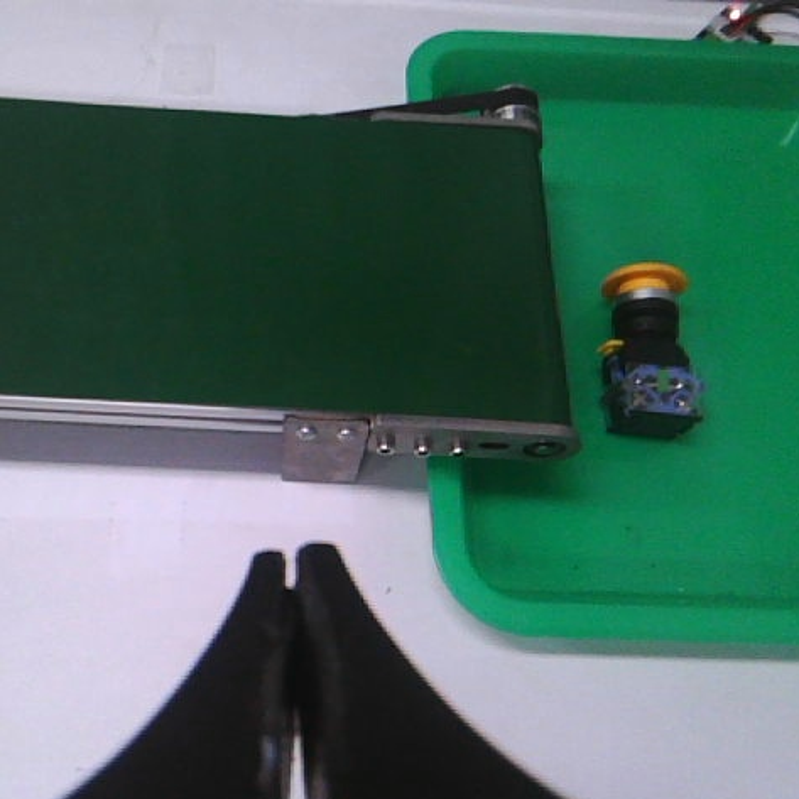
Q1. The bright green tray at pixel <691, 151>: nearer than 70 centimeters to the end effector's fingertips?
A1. yes

